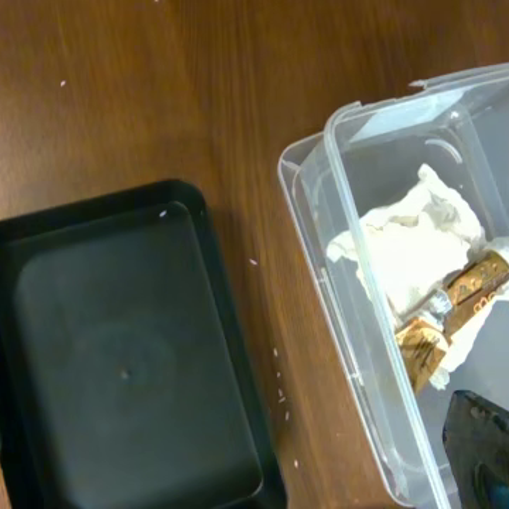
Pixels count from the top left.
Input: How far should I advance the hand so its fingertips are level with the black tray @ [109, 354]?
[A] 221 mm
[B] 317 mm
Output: A
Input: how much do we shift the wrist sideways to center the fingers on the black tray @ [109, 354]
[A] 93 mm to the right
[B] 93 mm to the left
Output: B
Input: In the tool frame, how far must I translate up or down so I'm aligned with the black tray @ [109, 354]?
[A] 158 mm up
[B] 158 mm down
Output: B
